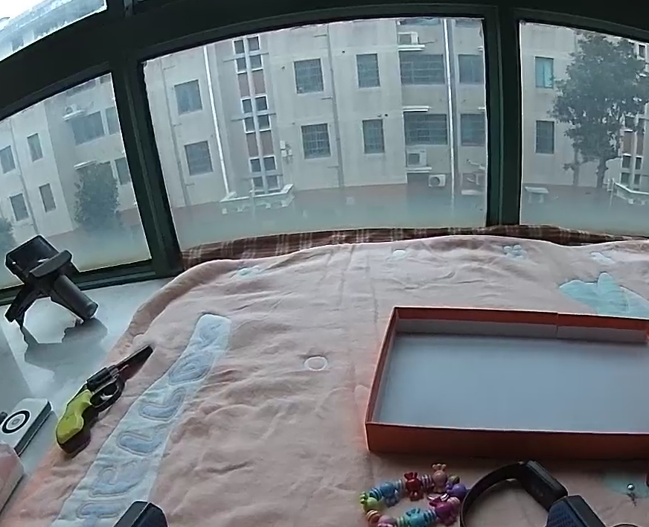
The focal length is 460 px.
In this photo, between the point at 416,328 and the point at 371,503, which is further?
the point at 416,328

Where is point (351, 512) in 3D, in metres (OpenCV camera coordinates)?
(0.018, 0.173, 0.286)

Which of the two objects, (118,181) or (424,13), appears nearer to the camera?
(424,13)

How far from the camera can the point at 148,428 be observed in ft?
1.345

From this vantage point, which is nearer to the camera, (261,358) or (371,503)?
(371,503)

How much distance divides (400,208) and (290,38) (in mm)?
348

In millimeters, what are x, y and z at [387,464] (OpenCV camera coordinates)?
(48, 154, 326)

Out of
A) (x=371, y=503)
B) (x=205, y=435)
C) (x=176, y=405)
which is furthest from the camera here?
(x=176, y=405)

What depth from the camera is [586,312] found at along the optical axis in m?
0.508

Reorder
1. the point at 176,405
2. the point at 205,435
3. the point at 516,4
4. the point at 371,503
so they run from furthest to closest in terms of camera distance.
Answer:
the point at 516,4 → the point at 176,405 → the point at 205,435 → the point at 371,503

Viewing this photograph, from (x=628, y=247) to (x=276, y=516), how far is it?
0.709 metres

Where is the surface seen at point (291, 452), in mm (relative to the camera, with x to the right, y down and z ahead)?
(-29, 153, 353)

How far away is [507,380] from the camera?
400 millimetres

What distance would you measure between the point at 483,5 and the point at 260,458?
68.1 cm

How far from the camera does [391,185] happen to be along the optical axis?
2.534 feet

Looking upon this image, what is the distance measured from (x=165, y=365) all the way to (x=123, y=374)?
2.17 inches

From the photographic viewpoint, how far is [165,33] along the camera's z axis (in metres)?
0.661

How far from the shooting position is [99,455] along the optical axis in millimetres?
382

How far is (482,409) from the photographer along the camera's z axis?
14.49 inches

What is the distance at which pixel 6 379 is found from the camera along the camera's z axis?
579mm

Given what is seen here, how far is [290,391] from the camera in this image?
0.430m

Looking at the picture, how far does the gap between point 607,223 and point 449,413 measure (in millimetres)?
592

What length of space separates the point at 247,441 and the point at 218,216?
525 mm
